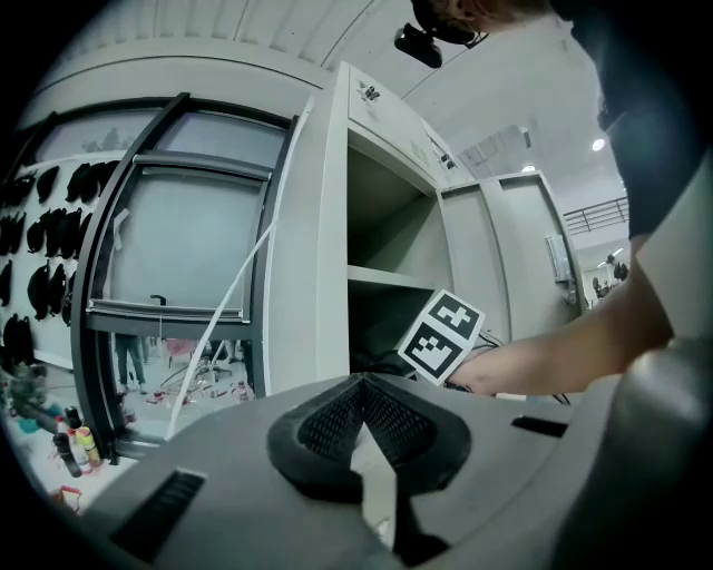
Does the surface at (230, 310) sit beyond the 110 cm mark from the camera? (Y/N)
N
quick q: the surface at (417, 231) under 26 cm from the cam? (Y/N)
N
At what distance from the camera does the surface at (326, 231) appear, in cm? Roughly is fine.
15 cm
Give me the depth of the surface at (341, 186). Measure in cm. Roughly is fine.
17 cm
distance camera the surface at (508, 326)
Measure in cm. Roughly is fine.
24 cm
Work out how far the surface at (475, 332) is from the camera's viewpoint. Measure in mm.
161 mm
